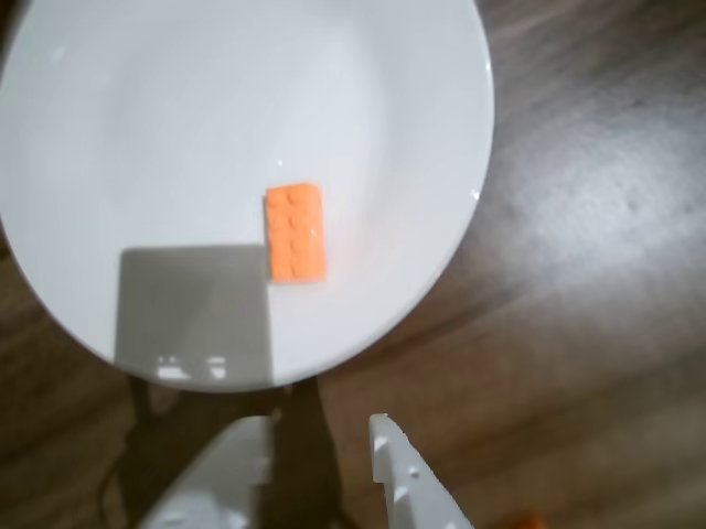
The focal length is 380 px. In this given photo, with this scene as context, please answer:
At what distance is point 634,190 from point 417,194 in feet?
0.236

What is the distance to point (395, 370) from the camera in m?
0.151

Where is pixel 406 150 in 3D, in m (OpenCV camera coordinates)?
(0.029, -0.048, 0.132)

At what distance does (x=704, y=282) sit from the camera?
12.2 centimetres

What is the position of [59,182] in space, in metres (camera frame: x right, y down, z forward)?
(-0.113, -0.046, 0.165)

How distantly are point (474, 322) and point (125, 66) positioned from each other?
180mm

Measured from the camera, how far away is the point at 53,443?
0.597 ft

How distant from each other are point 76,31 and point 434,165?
0.529 feet

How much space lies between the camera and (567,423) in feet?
0.448

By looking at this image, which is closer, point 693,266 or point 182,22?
point 693,266

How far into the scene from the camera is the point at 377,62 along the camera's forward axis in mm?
135

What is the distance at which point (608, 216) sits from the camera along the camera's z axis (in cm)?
13.0

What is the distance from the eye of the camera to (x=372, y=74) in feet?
0.451

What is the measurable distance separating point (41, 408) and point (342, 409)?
146 millimetres

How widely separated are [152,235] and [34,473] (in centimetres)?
13.3

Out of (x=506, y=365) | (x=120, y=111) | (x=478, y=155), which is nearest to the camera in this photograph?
(x=478, y=155)

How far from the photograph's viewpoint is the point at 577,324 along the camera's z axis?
133mm

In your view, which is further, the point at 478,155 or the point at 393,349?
the point at 393,349

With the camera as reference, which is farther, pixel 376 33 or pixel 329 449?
pixel 329 449

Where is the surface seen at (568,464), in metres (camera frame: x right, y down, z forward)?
(0.087, 0.062, 0.136)

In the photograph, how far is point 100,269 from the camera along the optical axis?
6.26 inches

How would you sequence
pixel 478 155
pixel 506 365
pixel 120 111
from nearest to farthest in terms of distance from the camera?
pixel 478 155 → pixel 506 365 → pixel 120 111

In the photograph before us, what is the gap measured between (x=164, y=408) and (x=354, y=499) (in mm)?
90
